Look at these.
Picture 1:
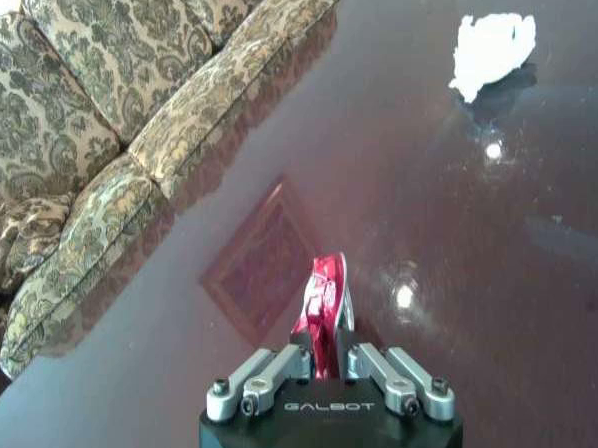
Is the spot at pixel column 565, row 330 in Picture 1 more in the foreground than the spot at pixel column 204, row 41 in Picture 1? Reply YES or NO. YES
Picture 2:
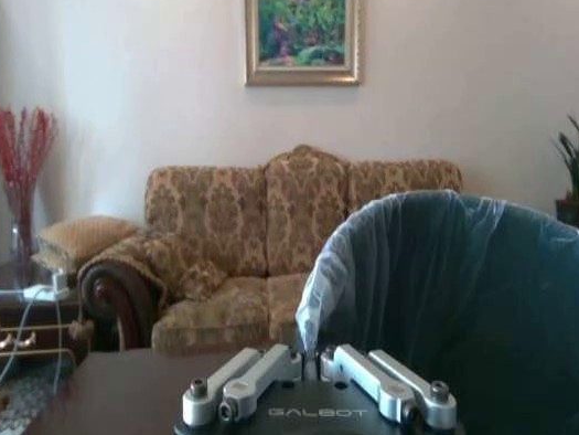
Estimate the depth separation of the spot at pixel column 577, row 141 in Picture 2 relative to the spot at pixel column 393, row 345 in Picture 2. 2.46 m
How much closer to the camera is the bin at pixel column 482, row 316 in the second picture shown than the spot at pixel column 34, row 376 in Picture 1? 0.30 m
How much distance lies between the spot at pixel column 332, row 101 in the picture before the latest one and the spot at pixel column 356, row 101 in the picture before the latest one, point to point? 0.05 m
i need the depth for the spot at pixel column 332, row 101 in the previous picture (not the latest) 0.54 m
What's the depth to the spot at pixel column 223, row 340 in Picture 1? 0.36 m
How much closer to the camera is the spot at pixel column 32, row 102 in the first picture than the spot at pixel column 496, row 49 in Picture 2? 1.34 m
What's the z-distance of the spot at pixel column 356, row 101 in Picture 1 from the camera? 0.50 m
